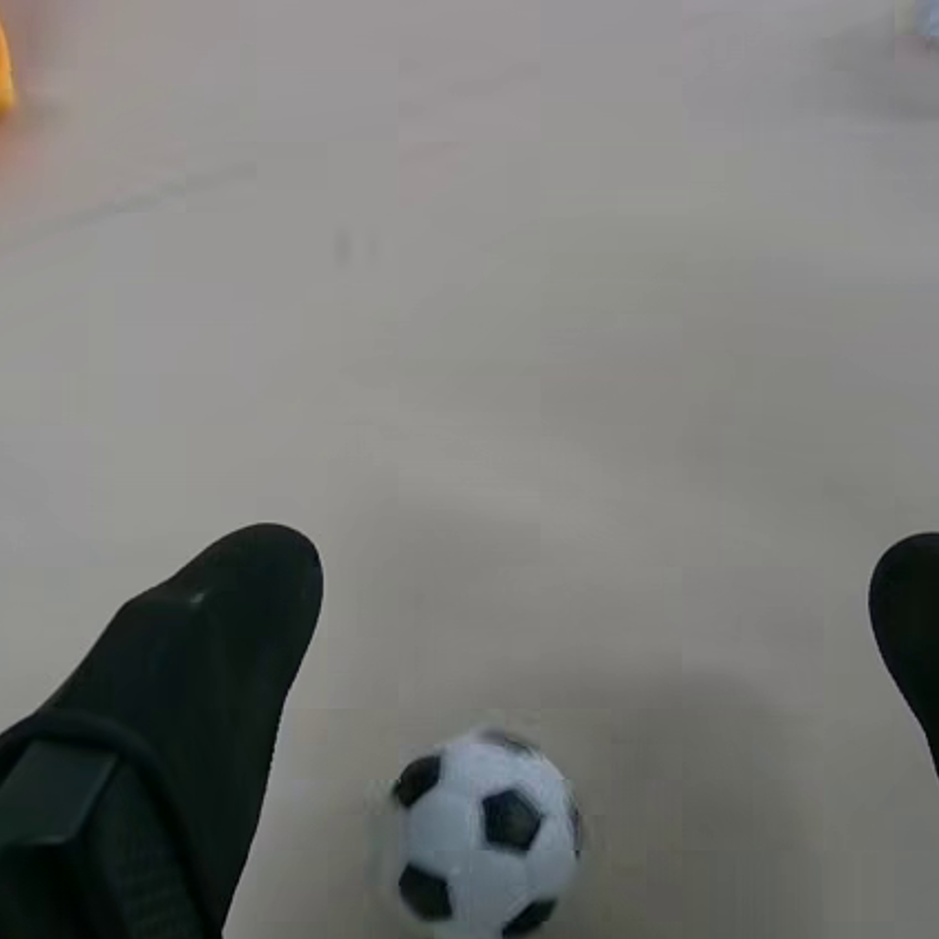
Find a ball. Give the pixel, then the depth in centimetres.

(486, 842), 9.4 cm

